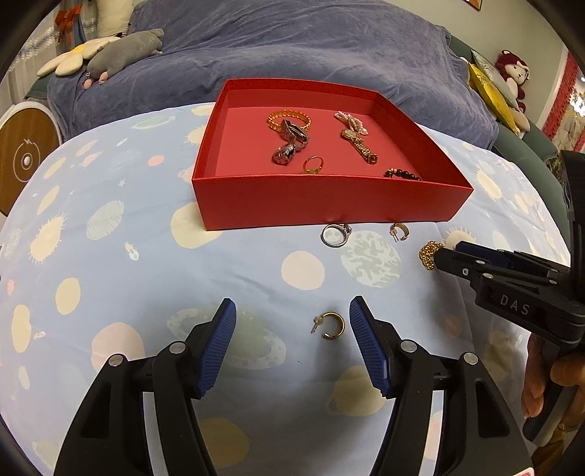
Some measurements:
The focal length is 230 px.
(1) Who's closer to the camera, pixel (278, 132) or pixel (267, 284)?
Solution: pixel (267, 284)
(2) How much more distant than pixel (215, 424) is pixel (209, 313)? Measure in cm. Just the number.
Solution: 3.8
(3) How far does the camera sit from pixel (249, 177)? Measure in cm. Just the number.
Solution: 12.8
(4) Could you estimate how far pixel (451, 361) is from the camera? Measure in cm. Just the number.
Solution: 6.7
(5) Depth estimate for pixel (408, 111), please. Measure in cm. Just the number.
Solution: 69.8
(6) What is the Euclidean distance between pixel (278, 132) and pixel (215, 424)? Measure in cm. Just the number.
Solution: 28.9
